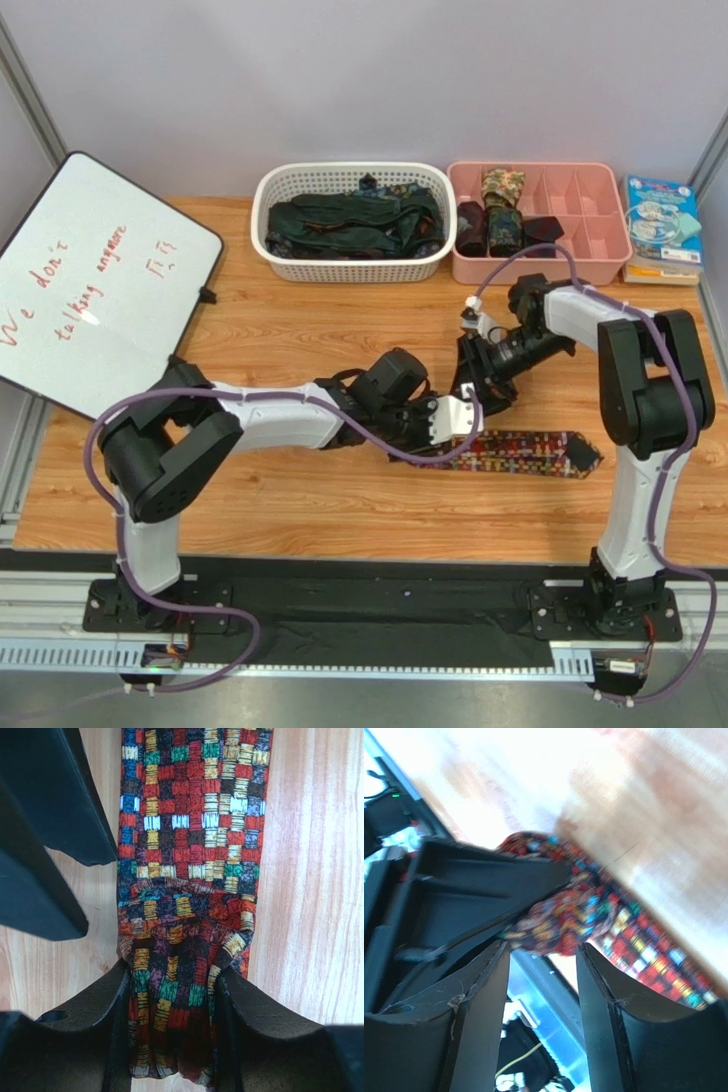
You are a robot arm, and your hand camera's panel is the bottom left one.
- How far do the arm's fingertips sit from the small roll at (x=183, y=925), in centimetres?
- 1.8 cm
